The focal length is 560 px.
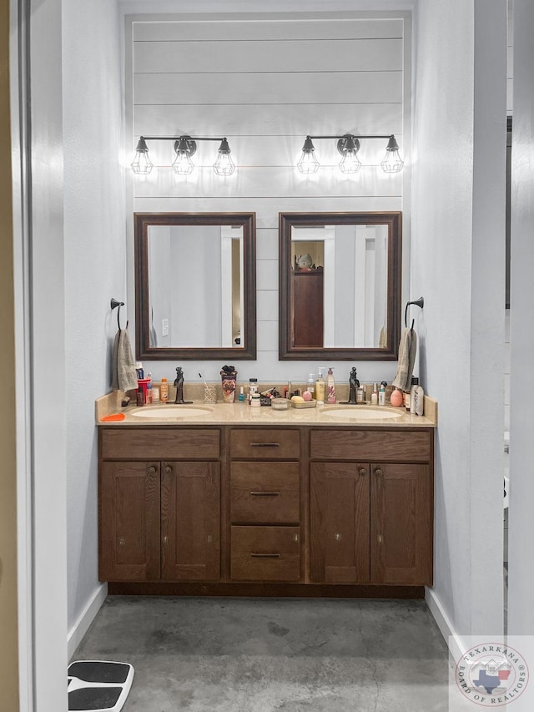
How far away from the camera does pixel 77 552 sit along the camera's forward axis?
2.33 meters

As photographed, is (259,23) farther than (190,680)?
Yes

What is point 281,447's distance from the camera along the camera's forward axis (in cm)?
262

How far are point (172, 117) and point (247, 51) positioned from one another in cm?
54

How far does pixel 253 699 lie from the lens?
197 centimetres

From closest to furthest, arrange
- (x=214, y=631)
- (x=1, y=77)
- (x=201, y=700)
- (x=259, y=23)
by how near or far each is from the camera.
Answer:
(x=1, y=77) → (x=201, y=700) → (x=214, y=631) → (x=259, y=23)

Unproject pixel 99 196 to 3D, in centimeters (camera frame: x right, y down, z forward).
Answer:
(-79, -75, 266)

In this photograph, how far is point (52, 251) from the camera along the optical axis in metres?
1.09

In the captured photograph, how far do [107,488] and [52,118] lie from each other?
191 cm

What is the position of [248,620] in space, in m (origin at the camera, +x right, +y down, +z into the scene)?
(-0.08, 1.18, 2.50)

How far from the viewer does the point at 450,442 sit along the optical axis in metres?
2.33

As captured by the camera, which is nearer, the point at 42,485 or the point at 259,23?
the point at 42,485

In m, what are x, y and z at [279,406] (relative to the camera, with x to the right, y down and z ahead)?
(0.07, 0.27, 2.93)

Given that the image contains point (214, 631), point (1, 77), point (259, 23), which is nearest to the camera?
point (1, 77)

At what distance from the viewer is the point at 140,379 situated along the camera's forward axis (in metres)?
3.08

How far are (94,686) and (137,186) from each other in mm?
2397

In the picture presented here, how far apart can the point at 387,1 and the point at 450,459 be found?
2407mm

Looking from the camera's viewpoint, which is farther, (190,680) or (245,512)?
(245,512)

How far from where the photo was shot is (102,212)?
2695 millimetres

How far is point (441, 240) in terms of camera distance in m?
2.46

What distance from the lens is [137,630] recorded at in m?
2.41

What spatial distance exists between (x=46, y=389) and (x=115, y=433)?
1.63 meters

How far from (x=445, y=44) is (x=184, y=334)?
73.5 inches
